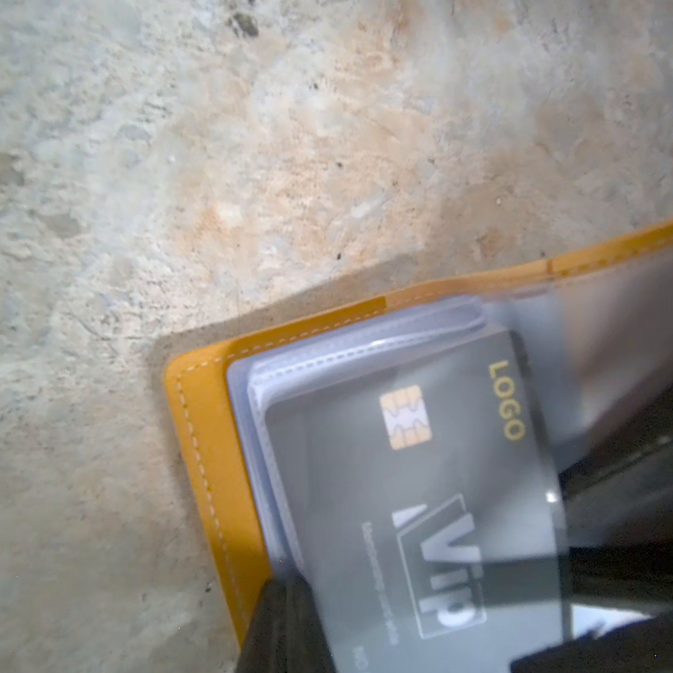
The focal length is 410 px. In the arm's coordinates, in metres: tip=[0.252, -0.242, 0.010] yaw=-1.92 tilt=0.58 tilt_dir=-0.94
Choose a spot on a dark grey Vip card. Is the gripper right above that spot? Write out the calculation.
Dark grey Vip card: at (416, 470)
Spot straight below the gripper: (270, 589)
Gap right in the image ≈ 0.022 m
Gap up in the image ≈ 0.031 m
Image right, in the arm's axes = (cos(yaw), sin(yaw)) = (cos(-1.92), sin(-1.92)) = (-0.342, -0.940)
Image up, in the arm's axes = (-sin(yaw), cos(yaw)) = (0.940, -0.342)
Move = gap right × image right + gap up × image up = 0.022 × (-0.342, -0.940) + 0.031 × (0.940, -0.342) = (0.022, -0.031) m
New position = tip + move = (0.252, -0.242) + (0.022, -0.031) = (0.274, -0.273) m
Distance to move = √(0.022² + (-0.031)²) = 0.038 m
Lined up (within 0.02 m)? 0.038 ≥ 0.02, so no
